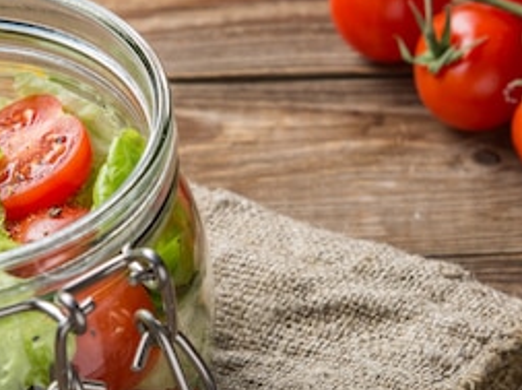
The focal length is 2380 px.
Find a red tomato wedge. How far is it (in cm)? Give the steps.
Location: (34, 155)
Opposite edges: (29, 95), (42, 209)
Size in pixels = √((42 - 29)² + (209 - 95)²) = 115 px
Real size ≈ 2.5 cm
Depth = focal length · real size / size in pixels = 2380 · 2.5 / 115 = 51.7 cm
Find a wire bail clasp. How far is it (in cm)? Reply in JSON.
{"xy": [186, 382], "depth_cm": 48.8}
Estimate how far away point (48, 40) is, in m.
0.54
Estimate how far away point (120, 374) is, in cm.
49.4
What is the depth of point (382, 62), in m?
0.70
